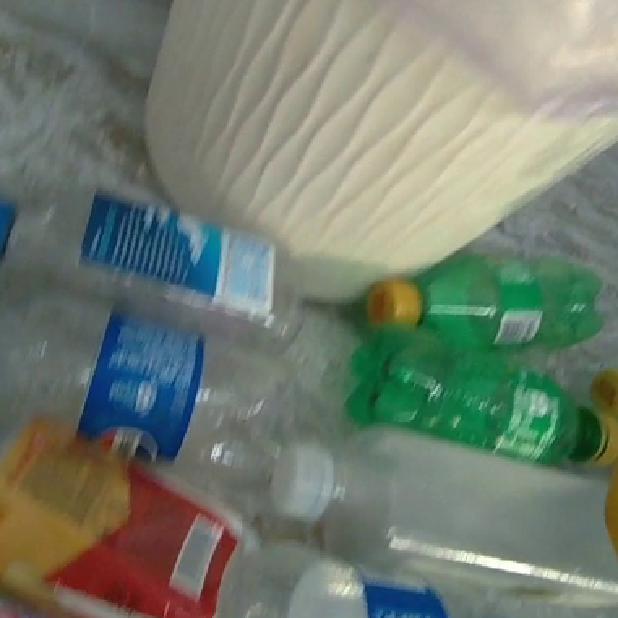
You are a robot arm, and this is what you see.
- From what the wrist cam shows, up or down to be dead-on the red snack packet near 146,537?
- down
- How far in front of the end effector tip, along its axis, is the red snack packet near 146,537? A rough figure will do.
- 84 millimeters
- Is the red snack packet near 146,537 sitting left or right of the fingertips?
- left
